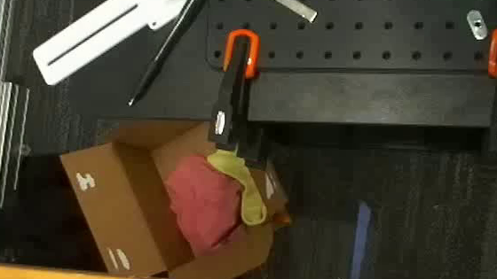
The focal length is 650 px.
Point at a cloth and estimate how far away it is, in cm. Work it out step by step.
Location: (204, 192)
Edge pixels: (182, 159), (228, 239)
Apparent size = √((228 - 182)² + (239 - 159)²) = 92 px
Real size ≈ 18.8 cm
Depth = focal length · real size / apparent size = 650 · 18.8 / 92 = 132.8 cm
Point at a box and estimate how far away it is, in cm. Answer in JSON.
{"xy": [117, 170], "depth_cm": 119.4}
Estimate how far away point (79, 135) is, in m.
1.50
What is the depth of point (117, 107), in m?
0.65
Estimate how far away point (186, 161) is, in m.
1.31
